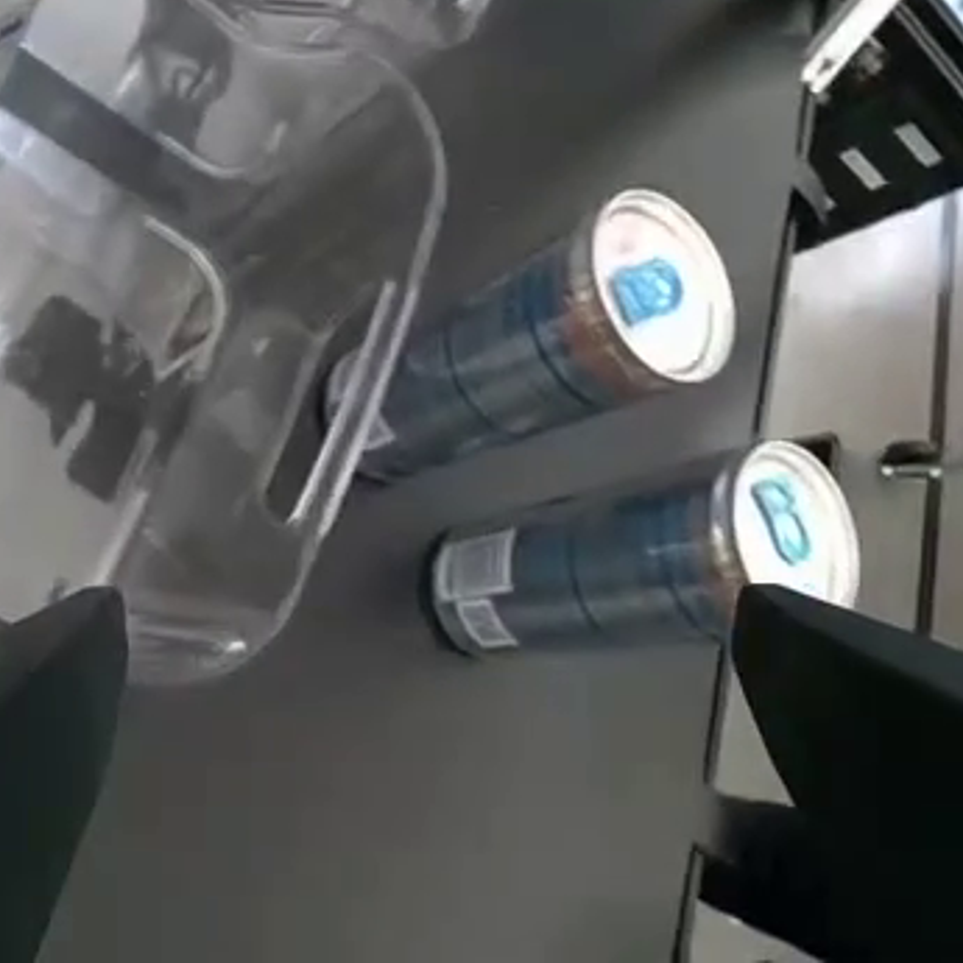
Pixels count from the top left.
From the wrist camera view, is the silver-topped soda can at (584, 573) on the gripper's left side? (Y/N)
N
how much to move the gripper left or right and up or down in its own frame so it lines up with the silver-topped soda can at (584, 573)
right by 6.0 cm, then down by 6.6 cm
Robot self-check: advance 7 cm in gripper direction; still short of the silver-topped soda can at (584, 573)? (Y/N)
Y
